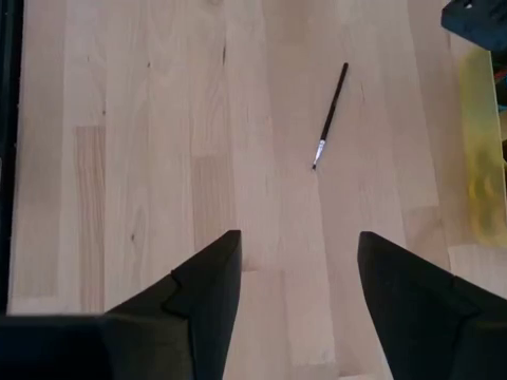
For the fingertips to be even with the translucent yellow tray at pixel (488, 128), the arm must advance 269mm.
